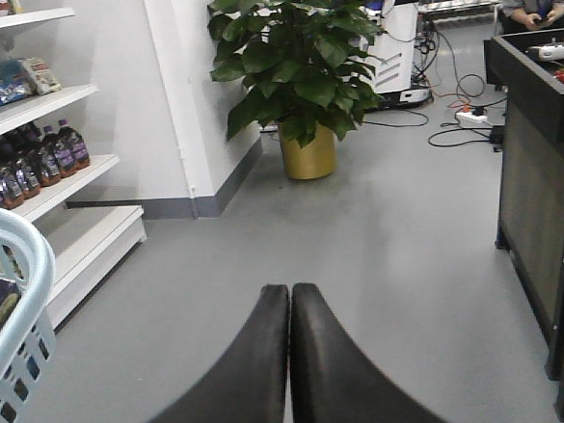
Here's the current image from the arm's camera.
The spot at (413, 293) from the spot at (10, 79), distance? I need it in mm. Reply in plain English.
The estimated distance from the spot at (10, 79) to the spot at (413, 293) is 1738 millimetres.
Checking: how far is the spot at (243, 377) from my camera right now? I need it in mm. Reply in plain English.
The distance between the lens and the spot at (243, 377) is 77 millimetres.
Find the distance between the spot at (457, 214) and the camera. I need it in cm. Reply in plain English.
The spot at (457, 214) lies at roughly 205.5 centimetres from the camera.
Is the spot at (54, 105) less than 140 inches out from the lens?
yes
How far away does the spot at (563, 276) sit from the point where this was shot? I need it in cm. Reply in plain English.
The depth of the spot at (563, 276) is 109.5 centimetres.
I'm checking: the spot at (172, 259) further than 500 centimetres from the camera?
no
